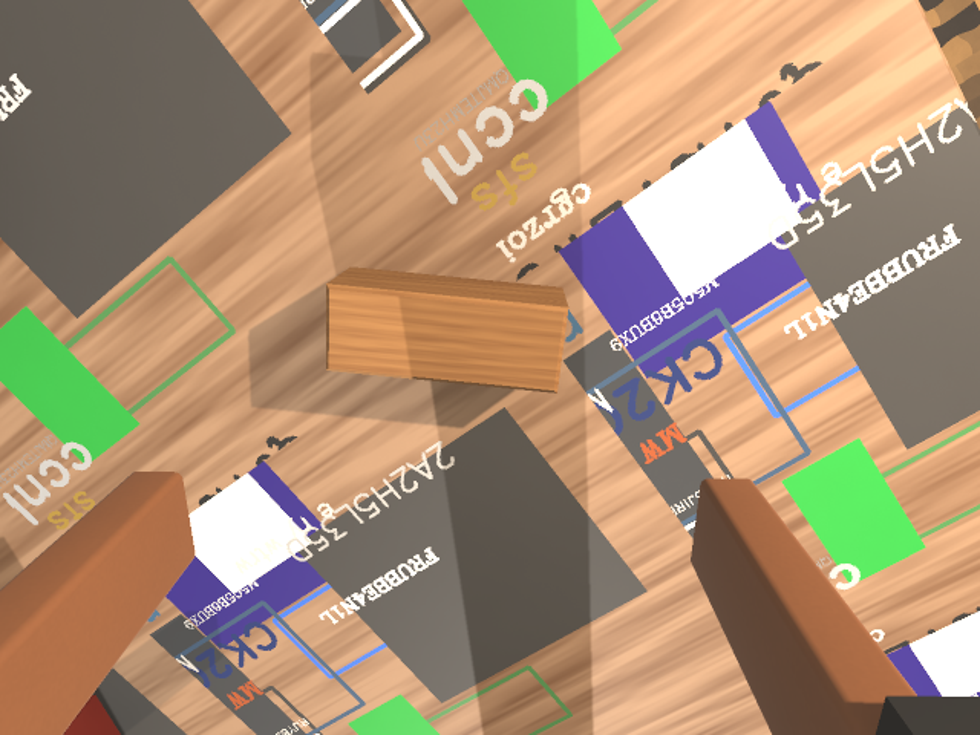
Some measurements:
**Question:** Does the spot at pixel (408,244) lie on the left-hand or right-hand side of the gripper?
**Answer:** Pretty sure it's left.

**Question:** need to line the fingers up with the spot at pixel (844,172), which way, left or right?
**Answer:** Should be right.

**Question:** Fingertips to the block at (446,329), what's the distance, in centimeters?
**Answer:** The fingertips are 10.4 centimeters from the block at (446,329).

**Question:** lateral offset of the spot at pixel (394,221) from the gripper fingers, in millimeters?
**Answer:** It comes to 29 millimeters to the left.

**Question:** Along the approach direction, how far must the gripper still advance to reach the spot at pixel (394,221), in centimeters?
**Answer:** Something like 14.0 centimeters.

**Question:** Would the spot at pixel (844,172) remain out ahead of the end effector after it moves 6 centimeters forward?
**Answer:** Yep

